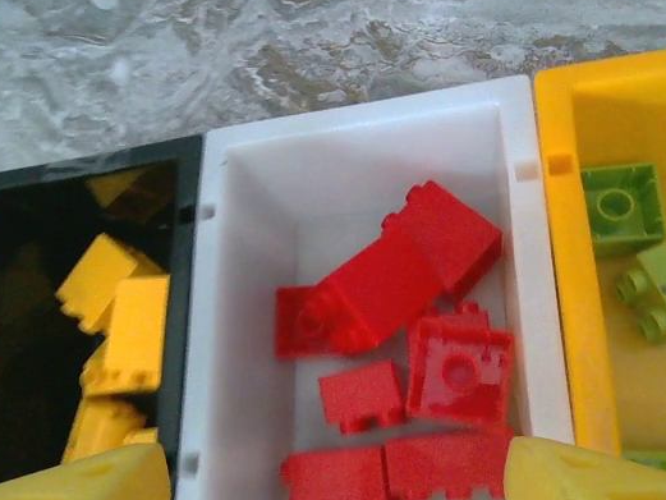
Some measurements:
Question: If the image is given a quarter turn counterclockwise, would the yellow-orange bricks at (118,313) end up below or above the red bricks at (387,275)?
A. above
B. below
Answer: B

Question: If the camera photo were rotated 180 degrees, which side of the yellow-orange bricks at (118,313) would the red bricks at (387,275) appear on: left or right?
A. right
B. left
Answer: B

